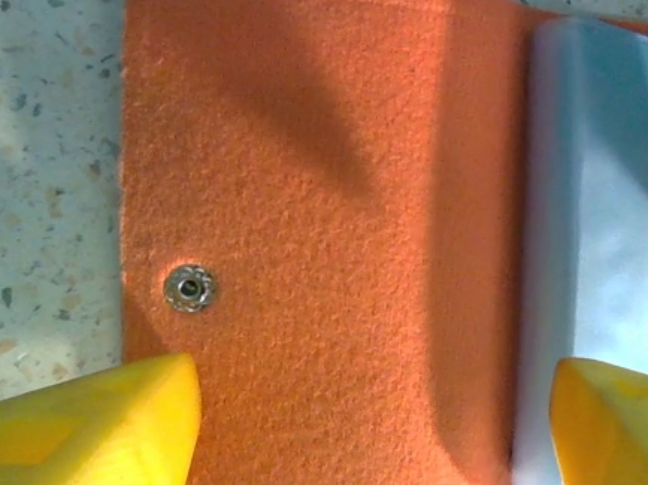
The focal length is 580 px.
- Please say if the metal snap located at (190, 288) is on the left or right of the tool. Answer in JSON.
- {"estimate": "left"}
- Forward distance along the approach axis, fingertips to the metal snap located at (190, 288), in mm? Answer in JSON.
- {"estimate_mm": 7}
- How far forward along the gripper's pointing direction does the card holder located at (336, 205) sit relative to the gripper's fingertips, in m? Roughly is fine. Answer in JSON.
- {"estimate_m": 0.02}
